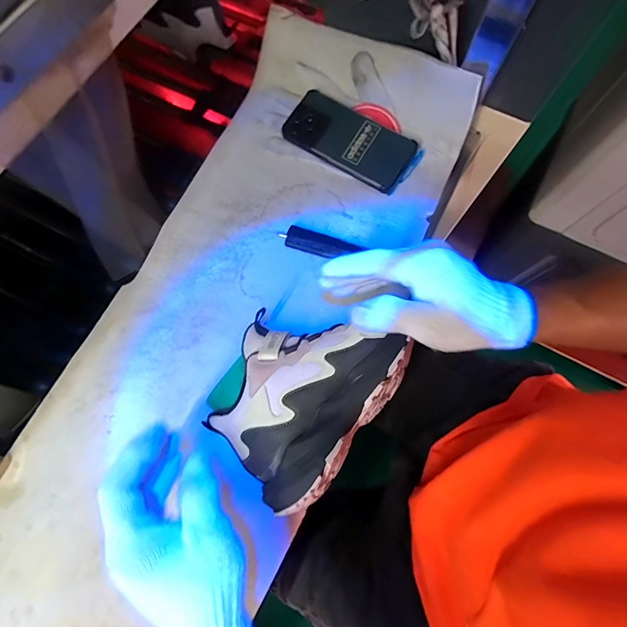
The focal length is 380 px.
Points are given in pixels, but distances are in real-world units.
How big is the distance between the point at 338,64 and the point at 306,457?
48.4 centimetres

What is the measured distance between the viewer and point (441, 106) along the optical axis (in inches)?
17.82

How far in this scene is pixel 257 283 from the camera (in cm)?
45.1

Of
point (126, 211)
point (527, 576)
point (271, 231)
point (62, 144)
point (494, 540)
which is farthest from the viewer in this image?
point (271, 231)

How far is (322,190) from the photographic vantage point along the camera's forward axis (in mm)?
479

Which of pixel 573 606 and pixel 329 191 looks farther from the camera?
pixel 329 191

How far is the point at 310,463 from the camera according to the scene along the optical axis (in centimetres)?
31.9

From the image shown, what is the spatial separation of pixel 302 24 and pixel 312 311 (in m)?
0.38

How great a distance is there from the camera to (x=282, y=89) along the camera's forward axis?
515mm

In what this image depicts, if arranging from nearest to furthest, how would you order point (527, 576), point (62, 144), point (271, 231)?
1. point (527, 576)
2. point (62, 144)
3. point (271, 231)

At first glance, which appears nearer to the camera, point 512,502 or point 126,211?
point 512,502

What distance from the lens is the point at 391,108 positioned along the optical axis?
1.610 feet

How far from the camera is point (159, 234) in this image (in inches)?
18.22

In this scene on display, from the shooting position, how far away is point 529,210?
29.58 inches

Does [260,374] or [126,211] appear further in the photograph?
[126,211]

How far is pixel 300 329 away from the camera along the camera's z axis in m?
0.43

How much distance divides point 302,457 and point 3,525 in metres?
0.31

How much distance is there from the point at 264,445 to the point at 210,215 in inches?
11.35

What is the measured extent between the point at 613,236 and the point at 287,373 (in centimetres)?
67.7

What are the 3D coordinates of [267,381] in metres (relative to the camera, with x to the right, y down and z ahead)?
(-0.043, 0.063, 0.352)

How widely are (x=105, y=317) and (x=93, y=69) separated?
0.795 feet

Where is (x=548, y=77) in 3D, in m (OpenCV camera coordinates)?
(0.329, -0.330, 0.527)

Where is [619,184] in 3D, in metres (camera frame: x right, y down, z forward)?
(0.492, -0.207, 0.606)
